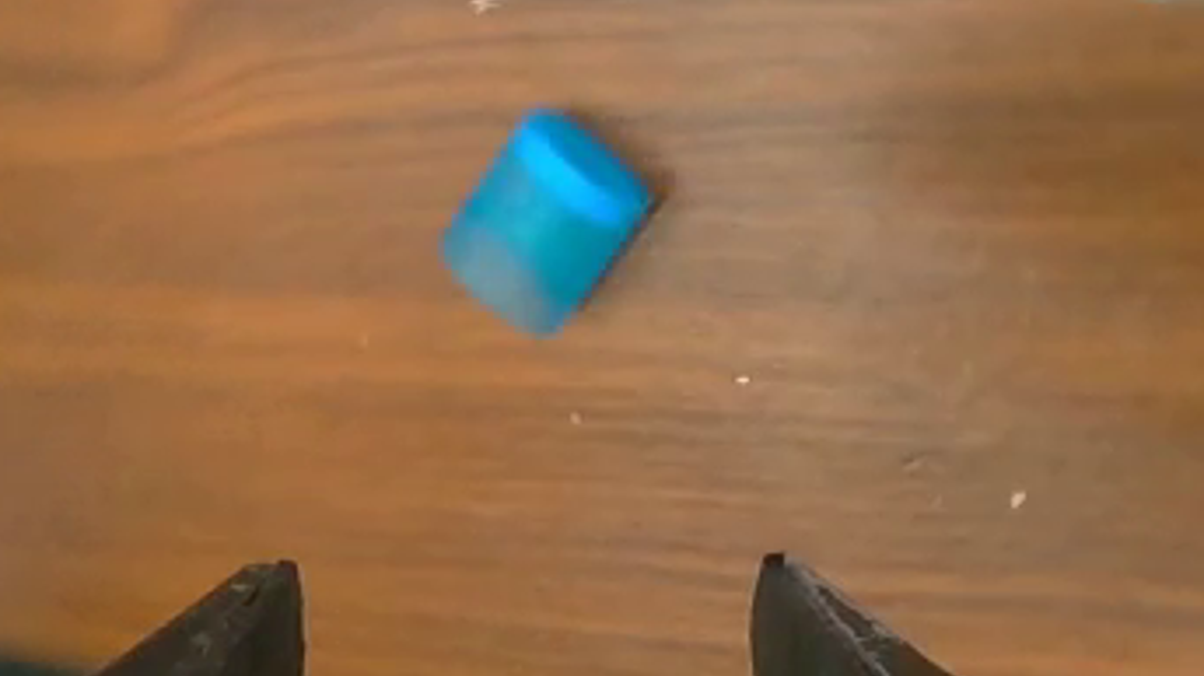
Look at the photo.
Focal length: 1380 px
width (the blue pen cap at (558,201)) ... 2.5 cm
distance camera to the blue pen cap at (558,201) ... 22.4 cm
